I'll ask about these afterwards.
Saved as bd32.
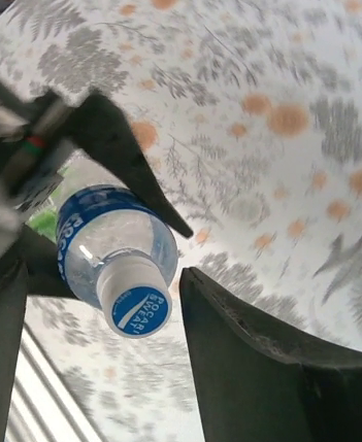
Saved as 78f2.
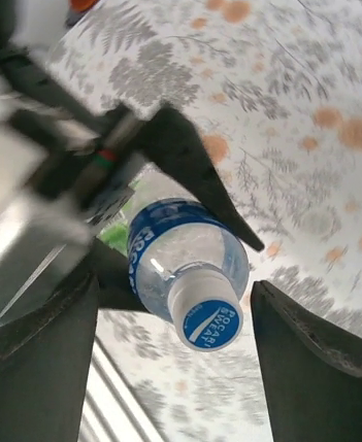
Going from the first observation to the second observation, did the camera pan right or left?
Left

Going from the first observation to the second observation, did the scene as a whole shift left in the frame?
No

